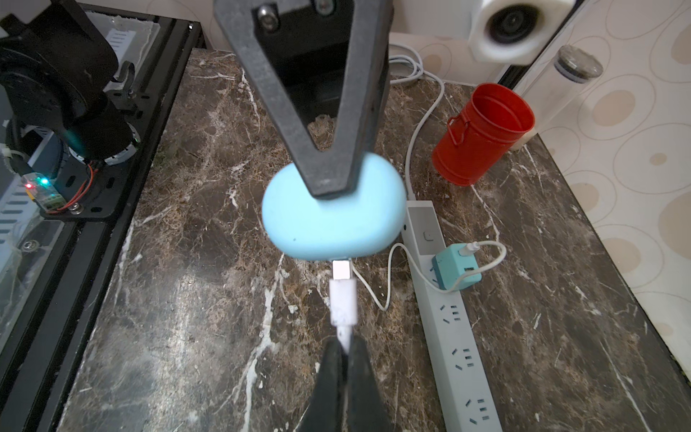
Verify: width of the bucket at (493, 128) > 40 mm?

Yes

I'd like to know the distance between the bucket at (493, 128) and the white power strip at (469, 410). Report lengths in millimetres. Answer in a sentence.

In the real scene, the bucket at (493, 128) and the white power strip at (469, 410) are separated by 305 mm, point to point.

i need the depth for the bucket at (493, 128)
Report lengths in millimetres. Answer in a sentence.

The camera sees the bucket at (493, 128) at a depth of 318 mm.

